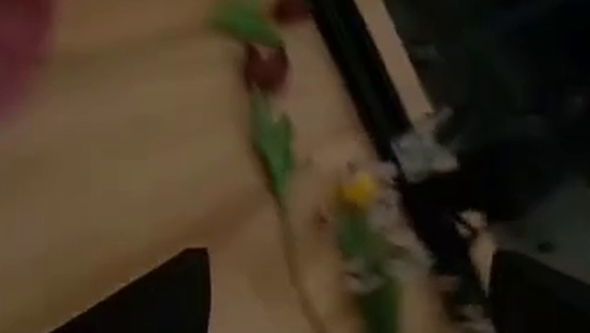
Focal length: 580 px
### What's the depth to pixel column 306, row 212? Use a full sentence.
Pixel column 306, row 212 has a depth from the camera of 56.0 centimetres.

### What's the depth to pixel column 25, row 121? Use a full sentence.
Pixel column 25, row 121 has a depth from the camera of 38.2 centimetres.

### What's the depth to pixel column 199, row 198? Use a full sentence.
Pixel column 199, row 198 has a depth from the camera of 46.9 centimetres.

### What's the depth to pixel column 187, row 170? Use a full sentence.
Pixel column 187, row 170 has a depth from the camera of 46.9 centimetres.

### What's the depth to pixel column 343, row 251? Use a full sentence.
Pixel column 343, row 251 has a depth from the camera of 57.6 centimetres.

